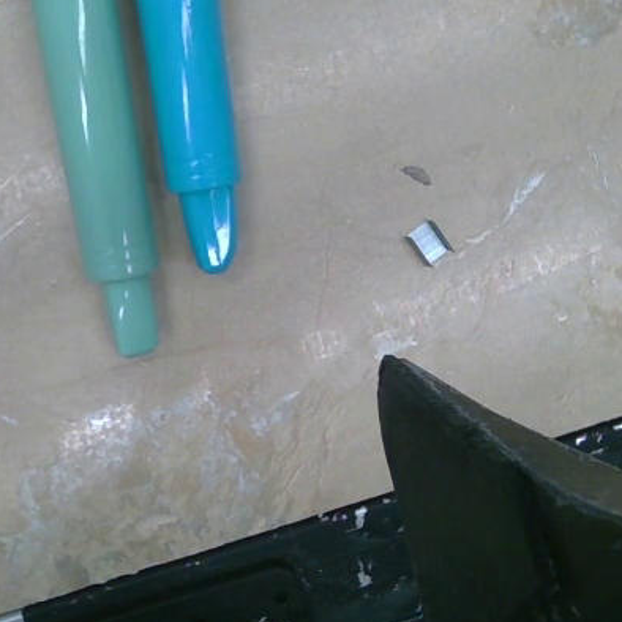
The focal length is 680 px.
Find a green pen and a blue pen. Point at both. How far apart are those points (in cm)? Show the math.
Green pen: at (98, 98), depth ≈ 26.4 cm
Blue pen: at (182, 101), depth ≈ 26.5 cm
Difference in the image plane ≈ 3.3 cm
Depth difference = 26.5 - 26.4 = 0.1 cm
Straight-line distance = √(difference in the image plane² + depth difference²) = √(3.3² + 0.1²) = 3.3 cm
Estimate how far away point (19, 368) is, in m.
0.31
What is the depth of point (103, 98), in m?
0.27
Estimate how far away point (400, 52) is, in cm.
29.5
